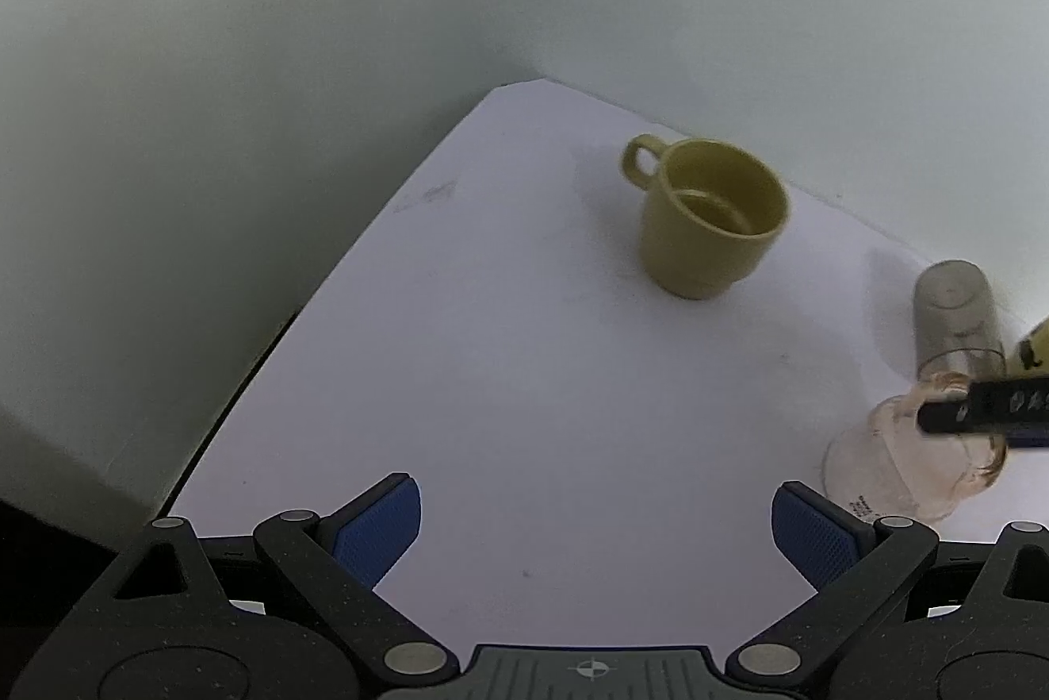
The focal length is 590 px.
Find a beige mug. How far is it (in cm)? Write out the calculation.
Location: (724, 210)
Edge pixels: (695, 139), (727, 288)
Size in pixels = √((727 - 695)² + (288 - 139)²) = 152 px
Actual size ≈ 10.7 cm
Distance from the camera = focal length · actual size / size in pixels = 590 · 10.7 / 152 = 41.5 cm
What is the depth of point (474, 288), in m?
0.388
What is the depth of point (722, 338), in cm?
41.0
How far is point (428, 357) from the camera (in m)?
0.363
